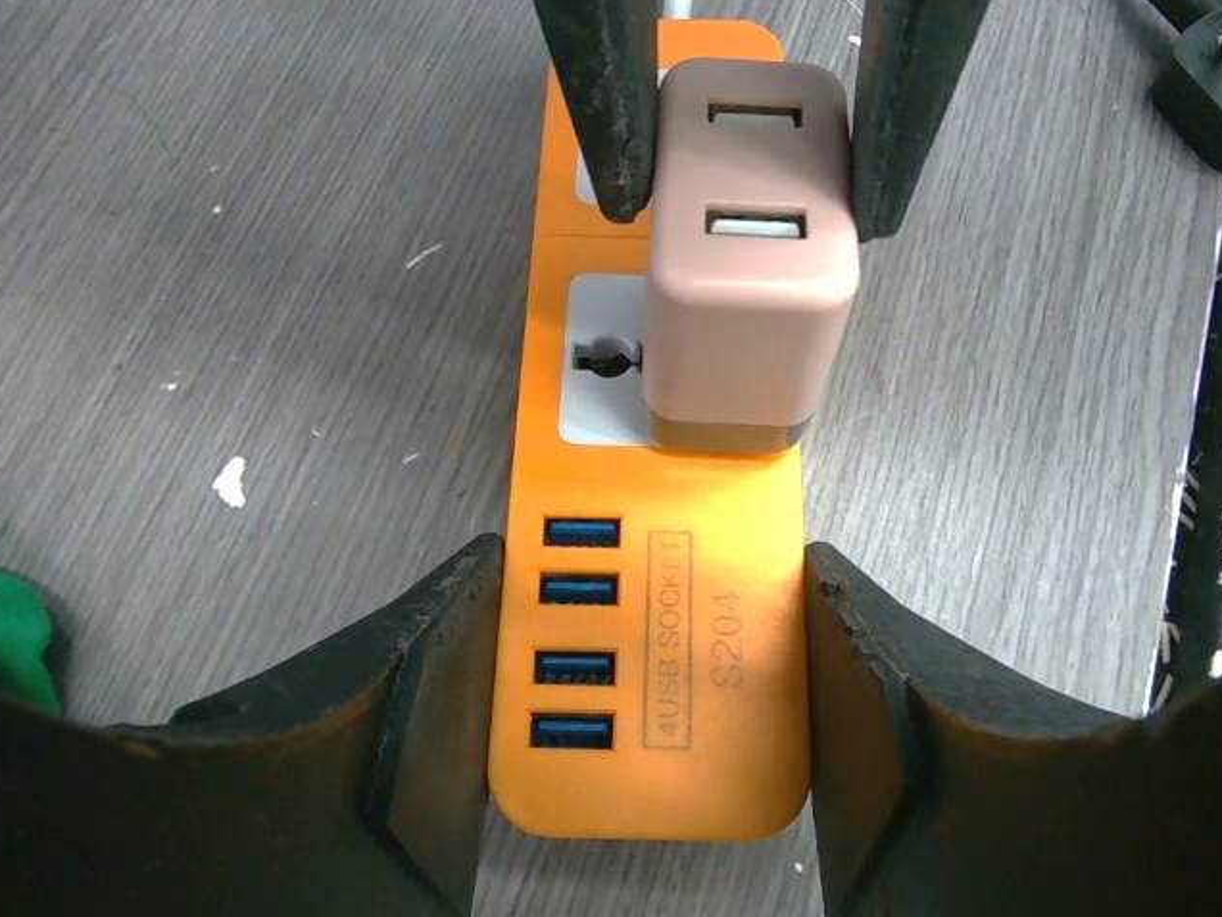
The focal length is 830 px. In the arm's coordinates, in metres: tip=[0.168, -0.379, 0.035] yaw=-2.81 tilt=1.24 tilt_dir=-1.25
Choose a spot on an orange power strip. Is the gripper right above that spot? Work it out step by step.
Orange power strip: at (648, 694)
Spot straight below the gripper: (648, 560)
Offset right in the picture ≈ 0.000 m
Offset up in the picture ≈ -0.025 m
Picture right, in the arm's axes = (cos(yaw), sin(yaw)) = (cos(-2.81), sin(-2.81)) = (-0.946, -0.326)
Picture up, in the arm's axes = (-sin(yaw), cos(yaw)) = (0.326, -0.946)
Move = offset right × picture right + offset up × picture up = 0.000 × (-0.946, -0.326) + (-0.025) × (0.326, -0.946) = (-0.008, 0.024) m
Target = tip + move = (0.168, -0.379) + (-0.008, 0.024) = (0.160, -0.355) m
Distance to move = √((-0.008)² + 0.024²) = 0.025 m
Lined up (within 0.02 m)? 0.025 ≥ 0.02, so no
